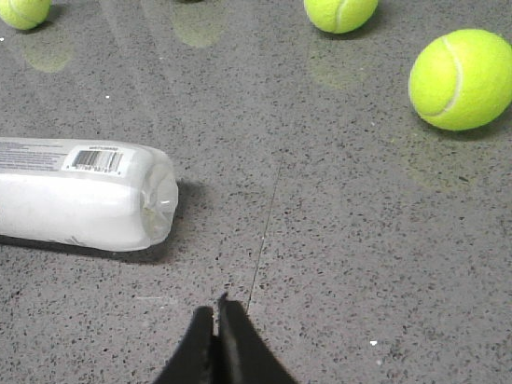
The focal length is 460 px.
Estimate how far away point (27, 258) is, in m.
0.343
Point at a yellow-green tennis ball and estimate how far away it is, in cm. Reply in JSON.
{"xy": [461, 75], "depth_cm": 29.3}
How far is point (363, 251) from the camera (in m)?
0.283
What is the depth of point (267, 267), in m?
0.291
